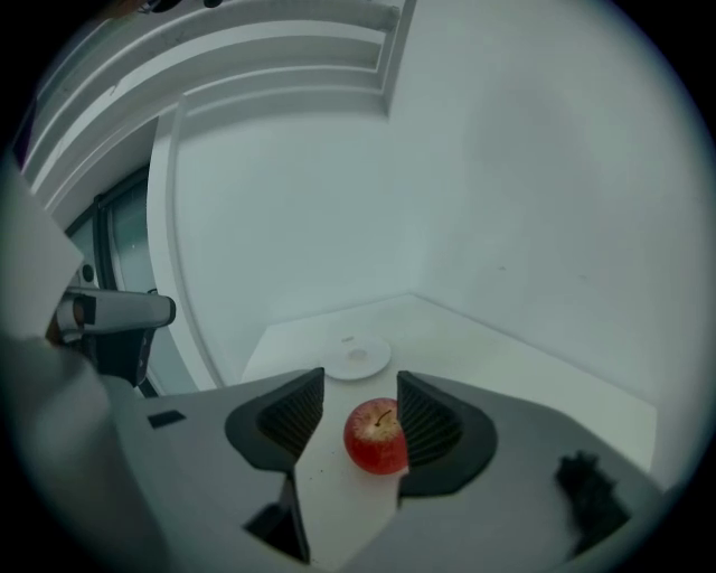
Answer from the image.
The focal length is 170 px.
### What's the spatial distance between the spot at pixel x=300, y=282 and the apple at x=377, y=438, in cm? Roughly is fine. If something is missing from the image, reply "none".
56

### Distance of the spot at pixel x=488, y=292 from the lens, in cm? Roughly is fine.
37

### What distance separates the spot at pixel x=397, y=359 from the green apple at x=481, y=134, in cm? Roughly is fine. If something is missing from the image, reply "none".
none

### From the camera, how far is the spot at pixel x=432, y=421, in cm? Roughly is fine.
7

